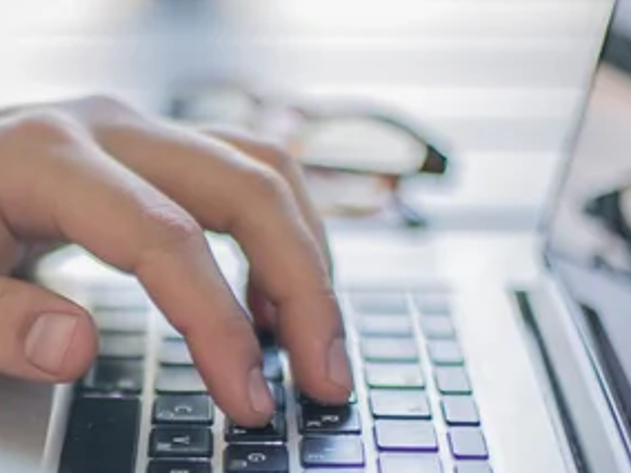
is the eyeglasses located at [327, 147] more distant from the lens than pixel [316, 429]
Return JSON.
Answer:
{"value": true}
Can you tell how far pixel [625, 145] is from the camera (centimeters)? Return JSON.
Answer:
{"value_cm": 85.1}
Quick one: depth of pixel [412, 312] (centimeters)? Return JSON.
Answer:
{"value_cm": 87.2}
